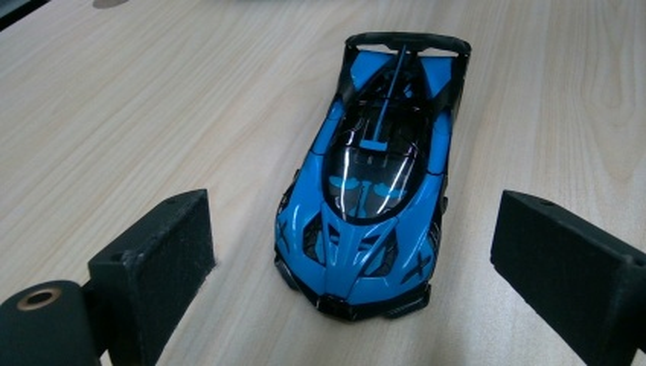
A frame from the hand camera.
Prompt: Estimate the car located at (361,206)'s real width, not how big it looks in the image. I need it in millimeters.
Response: 64 millimeters

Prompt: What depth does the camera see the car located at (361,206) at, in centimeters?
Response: 13.8 centimeters

